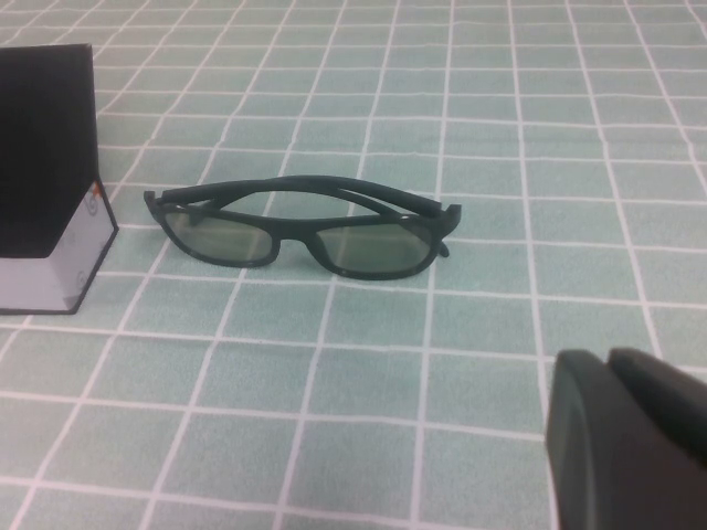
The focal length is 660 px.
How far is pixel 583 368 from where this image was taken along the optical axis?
0.330 feet

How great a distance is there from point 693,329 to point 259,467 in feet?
0.633

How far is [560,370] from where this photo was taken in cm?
11.1

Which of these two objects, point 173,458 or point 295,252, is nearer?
point 173,458

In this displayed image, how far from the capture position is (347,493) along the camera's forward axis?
0.241 metres

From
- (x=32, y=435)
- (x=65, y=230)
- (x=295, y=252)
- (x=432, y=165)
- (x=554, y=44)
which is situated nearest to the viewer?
(x=32, y=435)

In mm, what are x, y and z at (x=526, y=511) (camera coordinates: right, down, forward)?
(63, 83, 233)

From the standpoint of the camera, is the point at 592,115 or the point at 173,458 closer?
the point at 173,458

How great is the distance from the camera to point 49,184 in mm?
328

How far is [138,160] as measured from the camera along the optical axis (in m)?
0.421

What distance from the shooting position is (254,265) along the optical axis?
33.9 cm

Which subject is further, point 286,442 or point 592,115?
point 592,115

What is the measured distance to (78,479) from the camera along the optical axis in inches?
9.95

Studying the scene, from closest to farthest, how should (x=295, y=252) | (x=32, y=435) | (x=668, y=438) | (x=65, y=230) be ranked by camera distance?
(x=668, y=438)
(x=32, y=435)
(x=65, y=230)
(x=295, y=252)

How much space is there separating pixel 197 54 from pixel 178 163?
16.0 cm

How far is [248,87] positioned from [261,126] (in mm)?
59

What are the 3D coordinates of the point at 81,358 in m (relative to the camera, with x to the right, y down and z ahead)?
(-0.117, 0.039, 0.299)

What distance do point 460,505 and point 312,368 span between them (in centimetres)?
8.4

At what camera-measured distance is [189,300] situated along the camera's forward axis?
0.322 m

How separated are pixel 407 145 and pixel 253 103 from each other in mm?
123

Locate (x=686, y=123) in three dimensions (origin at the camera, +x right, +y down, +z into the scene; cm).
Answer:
(21.1, -9.2, 41.4)

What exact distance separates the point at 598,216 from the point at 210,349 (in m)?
0.210

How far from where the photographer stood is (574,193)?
0.366 metres
